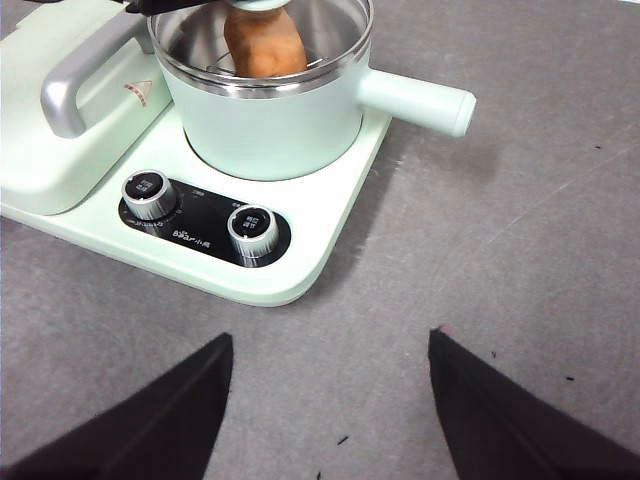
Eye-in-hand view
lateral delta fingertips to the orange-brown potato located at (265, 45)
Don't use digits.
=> Left two inches
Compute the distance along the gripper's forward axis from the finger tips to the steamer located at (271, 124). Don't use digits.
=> Eight inches
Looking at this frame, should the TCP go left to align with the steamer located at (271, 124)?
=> Yes
